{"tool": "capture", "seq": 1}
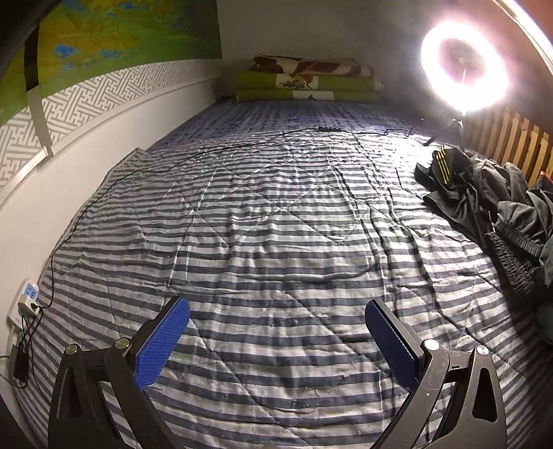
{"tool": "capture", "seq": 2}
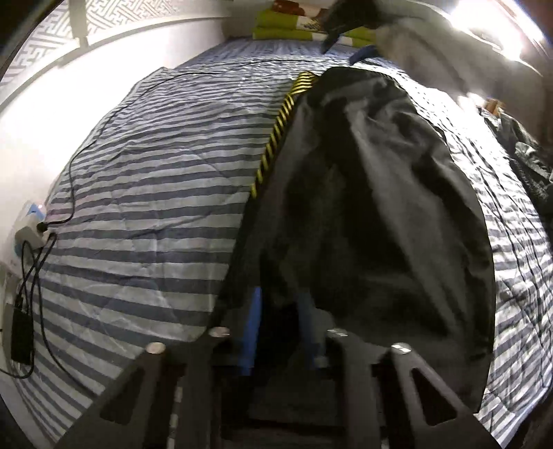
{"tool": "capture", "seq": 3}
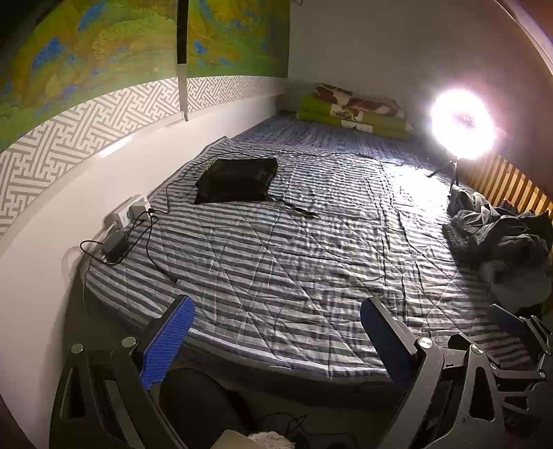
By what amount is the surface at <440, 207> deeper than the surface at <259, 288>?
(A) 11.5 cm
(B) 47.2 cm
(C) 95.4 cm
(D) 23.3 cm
(D) 23.3 cm
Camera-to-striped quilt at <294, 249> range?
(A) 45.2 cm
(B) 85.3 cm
(A) 45.2 cm
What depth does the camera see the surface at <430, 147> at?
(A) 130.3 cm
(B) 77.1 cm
(A) 130.3 cm
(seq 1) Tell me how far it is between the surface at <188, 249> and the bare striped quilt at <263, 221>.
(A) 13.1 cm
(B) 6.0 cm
(A) 13.1 cm
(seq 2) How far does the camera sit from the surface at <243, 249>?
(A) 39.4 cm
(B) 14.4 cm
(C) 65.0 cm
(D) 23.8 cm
(B) 14.4 cm
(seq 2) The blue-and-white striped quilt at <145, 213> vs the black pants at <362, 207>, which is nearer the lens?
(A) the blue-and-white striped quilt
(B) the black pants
(B) the black pants
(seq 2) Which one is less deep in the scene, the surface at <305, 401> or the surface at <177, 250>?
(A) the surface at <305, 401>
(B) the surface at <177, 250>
(A) the surface at <305, 401>
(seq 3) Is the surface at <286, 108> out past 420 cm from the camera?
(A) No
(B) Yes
(A) No
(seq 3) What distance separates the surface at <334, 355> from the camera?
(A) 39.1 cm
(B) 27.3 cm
(B) 27.3 cm
